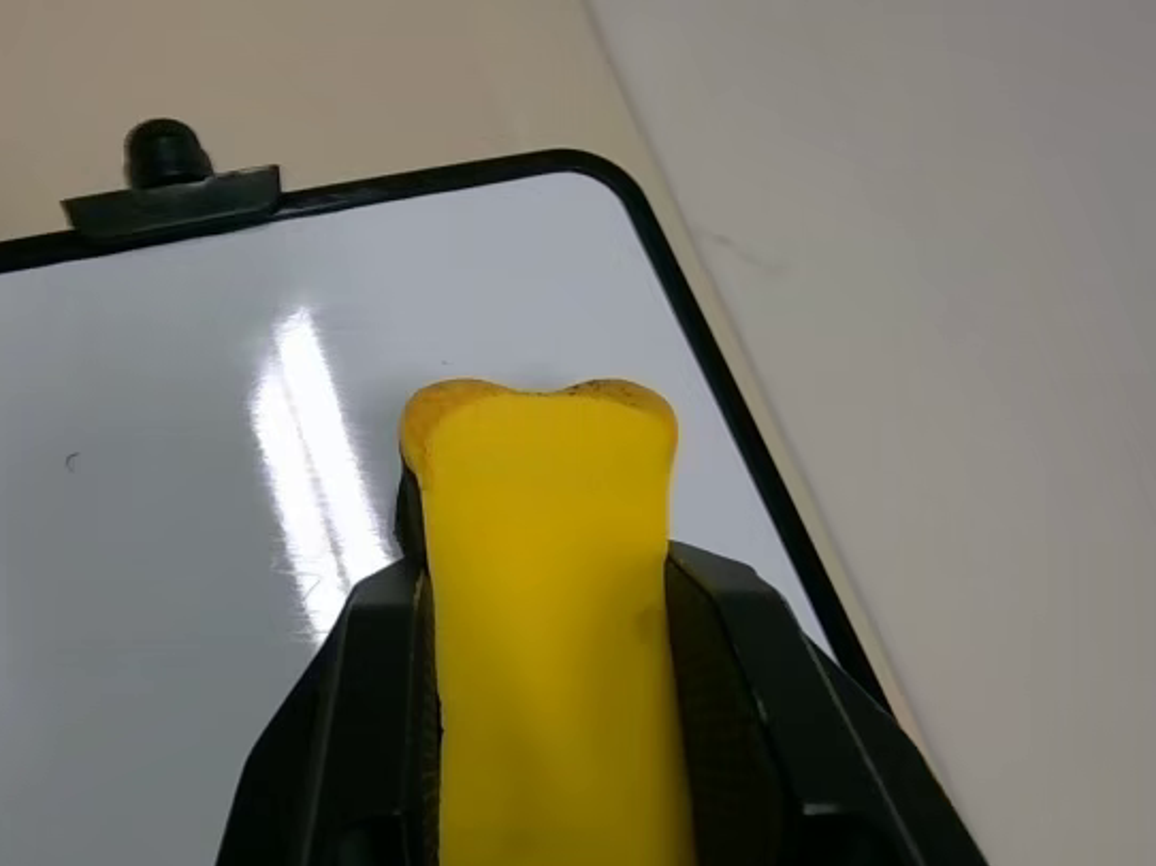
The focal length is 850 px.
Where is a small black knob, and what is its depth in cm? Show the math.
Location: (163, 150)
Endpoints: (126, 157), (200, 147)
Apparent span = √((200 - 126)² + (157 - 147)²) = 75 px
True span ≈ 1.1 cm
Distance = focal length × true span / apparent span = 850 × 1.1 / 75 = 12.5 cm
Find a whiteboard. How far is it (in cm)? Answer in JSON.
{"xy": [97, 485], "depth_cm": 10.9}
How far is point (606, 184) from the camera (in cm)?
13.8
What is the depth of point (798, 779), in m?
0.063
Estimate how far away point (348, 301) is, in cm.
12.3
